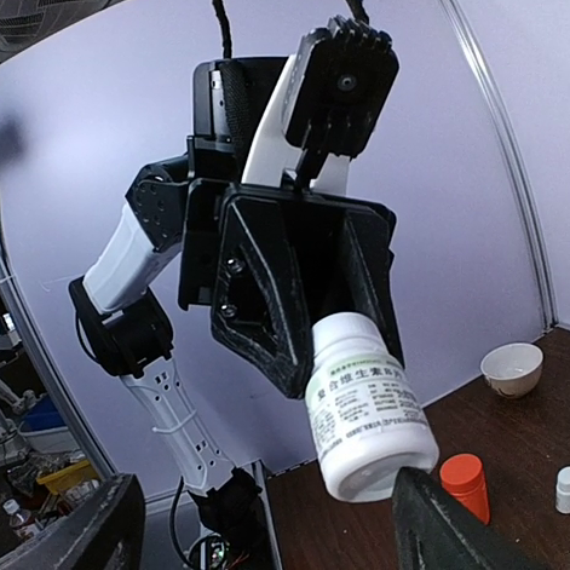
Prompt: Which way does the bottle at (x=372, y=431) travel if it's shoved outward, away from the photo's middle, left or right?
Response: Right

Prompt: Would sliding the bottle at (x=372, y=431) rightward in the image start closing the horizontal gap to the cap at (x=461, y=470)?
Response: Yes

Prompt: Hooking the cap at (x=461, y=470) and towing it rightward across the picture would take it which way, away from the centre or toward the centre?
Response: Away from the centre

Prompt: If the two objects were slid sideways until they lined up along the camera's line of sight, which would be blocked from view, the bottle at (x=372, y=431) or the cap at (x=461, y=470)?
Response: The cap

Prompt: Stretching a string straight from the camera to each, which of the bottle at (x=372, y=431) or the cap at (x=461, y=470) needs less string?
Response: The bottle

